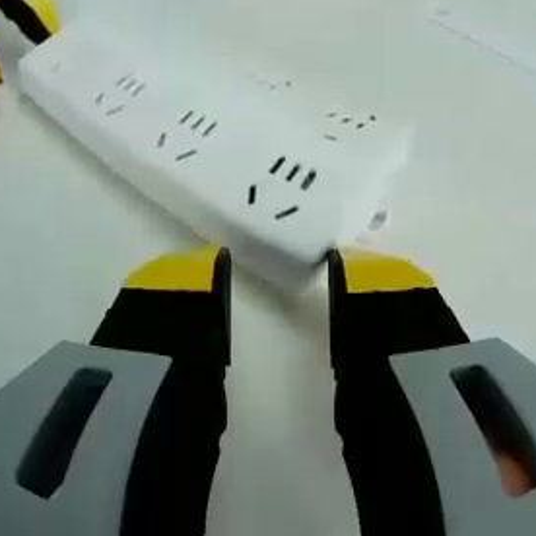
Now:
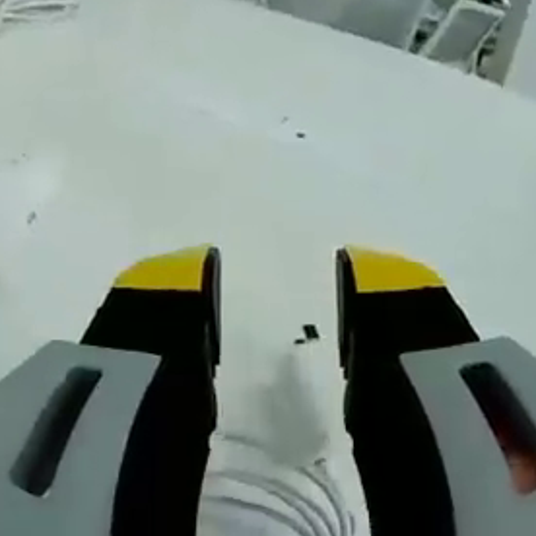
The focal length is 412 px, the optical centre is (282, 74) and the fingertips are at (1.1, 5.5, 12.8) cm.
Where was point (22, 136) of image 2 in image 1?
[342, 86]
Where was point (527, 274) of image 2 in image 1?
out of view
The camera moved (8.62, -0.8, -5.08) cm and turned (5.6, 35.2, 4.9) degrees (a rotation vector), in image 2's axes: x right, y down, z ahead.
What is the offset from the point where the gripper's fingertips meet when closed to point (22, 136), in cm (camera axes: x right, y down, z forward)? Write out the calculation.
Same point in image 1: (342, 86)
Lens distortion: too large to triangulate
Depth ≈ 26.1 cm
Right of the camera ≈ -19.4 cm
Down from the camera ≈ 4.6 cm
From the fingertips = (right, down, depth) - fingertips = (-19.4, 4.6, 26.1) - (1.1, 5.5, 12.8) = (-20.5, -0.9, 13.3) cm
Between the fingers? no
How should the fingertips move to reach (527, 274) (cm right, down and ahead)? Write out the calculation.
Same point in image 1: out of view, so can't triangulate
Depth ≈ 24.4 cm
Right of the camera ≈ 18.5 cm
Down from the camera ≈ 15.1 cm
From the fingertips = (right, down, depth) - fingertips = (18.5, 15.1, 24.4) - (1.1, 5.5, 12.8) = (17.4, 9.6, 11.6) cm
Between the fingers? no
